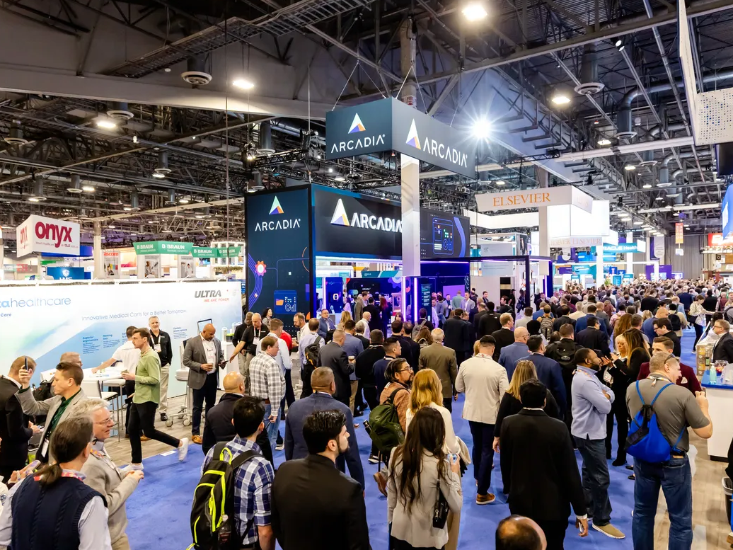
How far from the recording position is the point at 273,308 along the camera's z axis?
32.8 feet

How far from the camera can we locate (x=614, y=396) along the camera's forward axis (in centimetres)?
514

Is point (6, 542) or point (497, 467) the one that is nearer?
point (6, 542)

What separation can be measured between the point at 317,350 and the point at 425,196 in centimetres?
1480

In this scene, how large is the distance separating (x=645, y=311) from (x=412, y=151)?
5.32m

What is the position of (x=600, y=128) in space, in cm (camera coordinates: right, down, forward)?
(641, -399, 1413)

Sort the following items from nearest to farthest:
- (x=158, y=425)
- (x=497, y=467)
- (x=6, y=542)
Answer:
(x=6, y=542) < (x=497, y=467) < (x=158, y=425)

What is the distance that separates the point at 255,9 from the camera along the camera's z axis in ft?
25.6

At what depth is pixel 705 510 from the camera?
4394 millimetres

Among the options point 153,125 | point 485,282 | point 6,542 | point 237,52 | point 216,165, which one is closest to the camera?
point 6,542

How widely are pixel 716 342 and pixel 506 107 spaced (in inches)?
310

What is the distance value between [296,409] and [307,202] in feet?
21.8

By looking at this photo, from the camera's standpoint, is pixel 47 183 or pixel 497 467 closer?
pixel 497 467

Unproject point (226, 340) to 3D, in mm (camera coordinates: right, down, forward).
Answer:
(-2510, 1197, 9113)

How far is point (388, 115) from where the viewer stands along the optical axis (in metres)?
6.13

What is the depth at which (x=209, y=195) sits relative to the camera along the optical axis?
19133mm

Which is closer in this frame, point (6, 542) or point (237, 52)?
point (6, 542)

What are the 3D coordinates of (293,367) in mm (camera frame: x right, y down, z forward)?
(-969, 1239, 6760)

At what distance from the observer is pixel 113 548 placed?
8.74ft

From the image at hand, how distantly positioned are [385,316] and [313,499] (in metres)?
9.99

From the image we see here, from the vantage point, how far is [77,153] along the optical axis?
14.2m

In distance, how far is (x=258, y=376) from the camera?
195 inches

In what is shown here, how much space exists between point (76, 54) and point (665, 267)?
38.1 m
